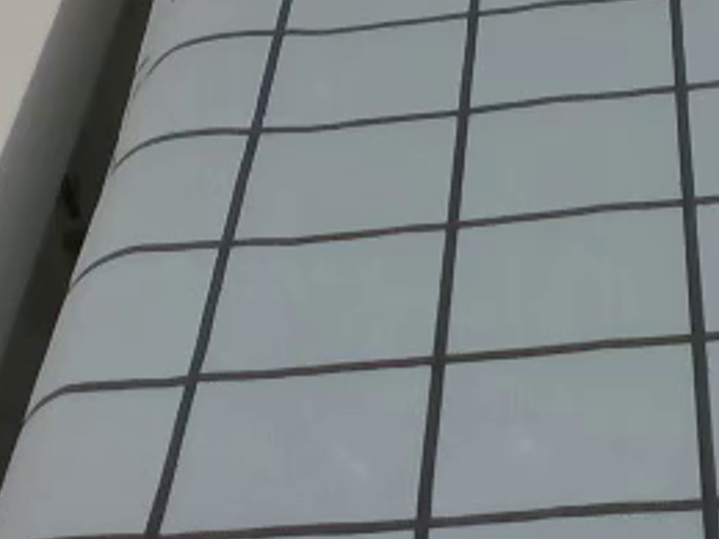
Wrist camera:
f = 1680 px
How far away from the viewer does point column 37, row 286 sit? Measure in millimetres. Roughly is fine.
About 486 millimeters.
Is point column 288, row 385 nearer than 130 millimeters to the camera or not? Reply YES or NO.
NO.
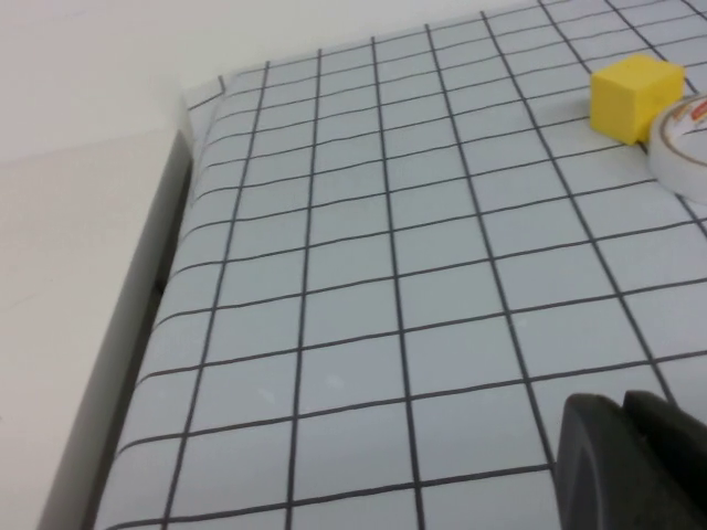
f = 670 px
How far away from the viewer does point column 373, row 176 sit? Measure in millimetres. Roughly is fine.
About 424 millimeters.
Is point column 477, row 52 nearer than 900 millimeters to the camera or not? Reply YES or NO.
YES.
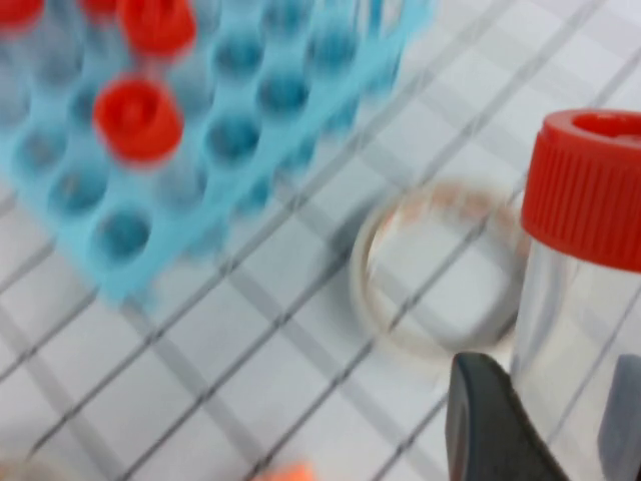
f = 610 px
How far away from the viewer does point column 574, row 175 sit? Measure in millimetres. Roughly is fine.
About 95 millimeters.
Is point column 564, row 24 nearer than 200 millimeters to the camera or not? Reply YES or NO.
NO.
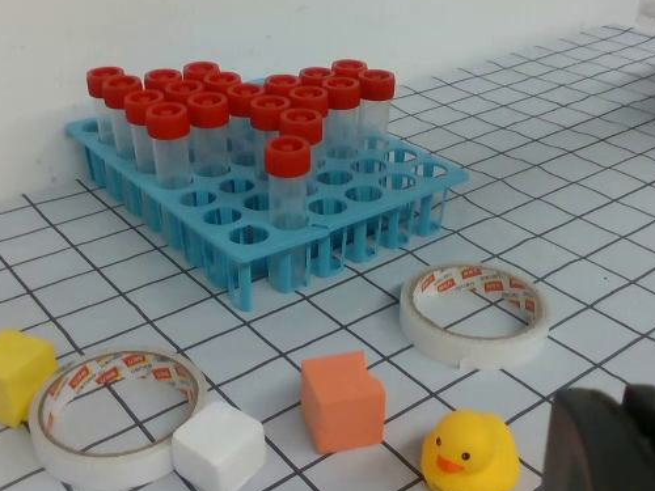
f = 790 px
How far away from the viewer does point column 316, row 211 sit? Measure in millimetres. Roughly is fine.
About 570 millimeters.
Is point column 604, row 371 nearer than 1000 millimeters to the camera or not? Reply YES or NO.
YES.
